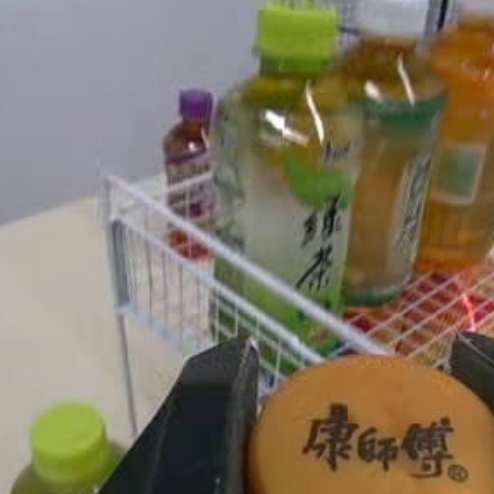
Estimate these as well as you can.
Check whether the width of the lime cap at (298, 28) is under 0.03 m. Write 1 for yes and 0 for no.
1
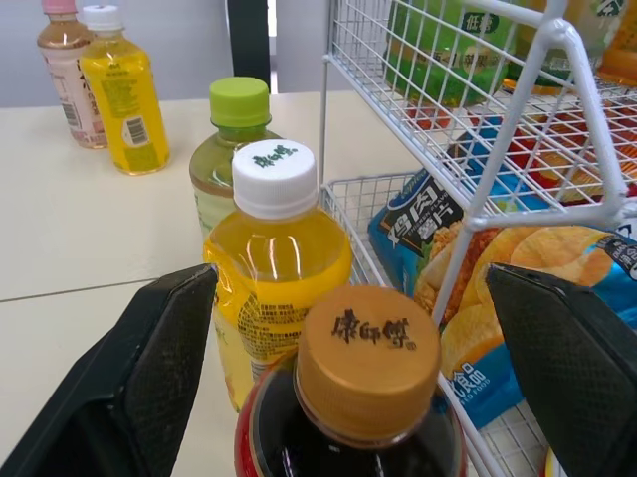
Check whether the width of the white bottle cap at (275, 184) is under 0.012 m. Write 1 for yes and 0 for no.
0
